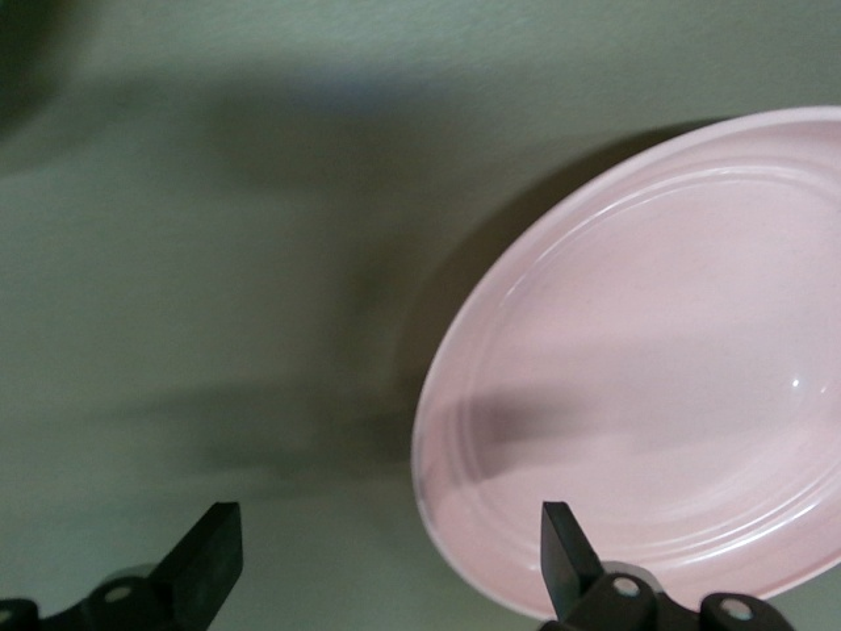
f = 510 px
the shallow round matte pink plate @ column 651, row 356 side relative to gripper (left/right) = right
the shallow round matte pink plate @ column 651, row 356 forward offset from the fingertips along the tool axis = 1.1 cm
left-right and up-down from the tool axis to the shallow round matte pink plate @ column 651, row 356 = 8.7 cm to the right, 4.9 cm up
